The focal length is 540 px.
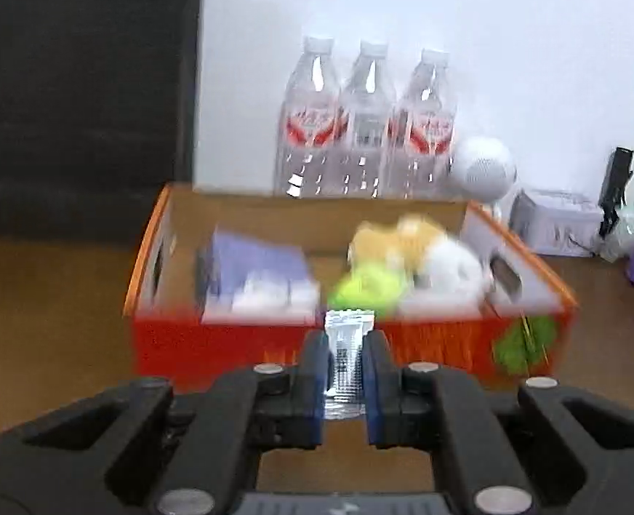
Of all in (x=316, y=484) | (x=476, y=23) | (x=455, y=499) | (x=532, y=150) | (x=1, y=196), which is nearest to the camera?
(x=455, y=499)

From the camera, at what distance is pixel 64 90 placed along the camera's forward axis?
0.495 metres

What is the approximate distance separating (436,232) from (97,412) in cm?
47.4

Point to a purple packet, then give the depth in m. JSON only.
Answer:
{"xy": [252, 267], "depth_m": 0.510}

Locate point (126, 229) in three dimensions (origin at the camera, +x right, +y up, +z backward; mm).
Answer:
(-204, 27, -557)

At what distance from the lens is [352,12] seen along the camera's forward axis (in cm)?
58.7

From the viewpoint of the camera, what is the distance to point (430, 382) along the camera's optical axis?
0.336 ft

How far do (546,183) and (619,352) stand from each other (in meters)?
0.317

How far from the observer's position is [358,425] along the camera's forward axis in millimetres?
359

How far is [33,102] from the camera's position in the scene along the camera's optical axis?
1.633 ft

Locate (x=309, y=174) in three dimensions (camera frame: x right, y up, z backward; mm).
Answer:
(-9, 95, -619)

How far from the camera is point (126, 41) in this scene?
0.479 metres

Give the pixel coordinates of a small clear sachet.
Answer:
(349, 353)

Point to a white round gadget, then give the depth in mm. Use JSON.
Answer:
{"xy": [484, 166], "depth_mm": 609}

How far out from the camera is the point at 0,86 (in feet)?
1.598

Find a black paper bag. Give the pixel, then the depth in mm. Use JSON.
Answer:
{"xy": [85, 86], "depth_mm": 495}

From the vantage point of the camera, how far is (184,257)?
0.550m

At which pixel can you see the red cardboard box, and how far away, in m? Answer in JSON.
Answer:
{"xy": [233, 350], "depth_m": 0.354}

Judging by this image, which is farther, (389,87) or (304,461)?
(389,87)

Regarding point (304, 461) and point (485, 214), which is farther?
point (485, 214)

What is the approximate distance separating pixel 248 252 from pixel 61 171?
220 mm

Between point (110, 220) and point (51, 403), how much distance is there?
257 mm
